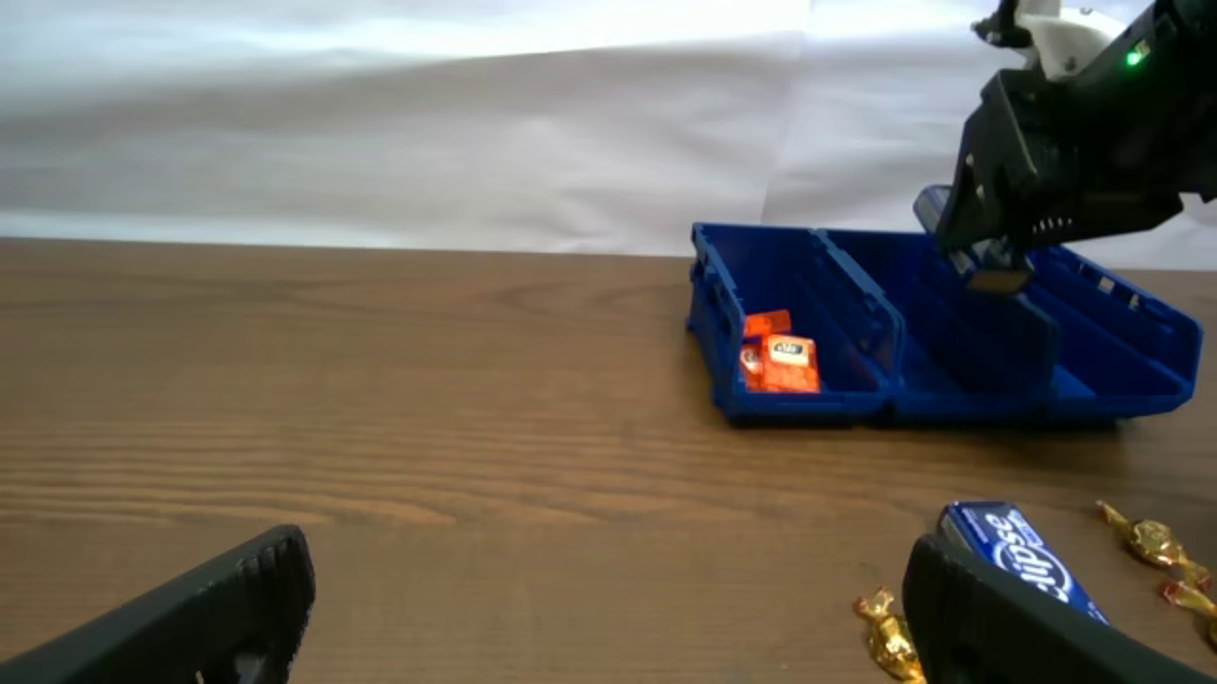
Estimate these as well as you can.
Based on the image, is the orange box at <792, 367> more than 0.01 m across? (yes/no)
yes
which direction in depth does the gold candy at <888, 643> travel to get to the orange box at <792, 367>: farther from the camera or closer to it?
farther
With respect to the image's vertical axis, is the gold candy displaced down or up from the orange box at <792, 367>?
down
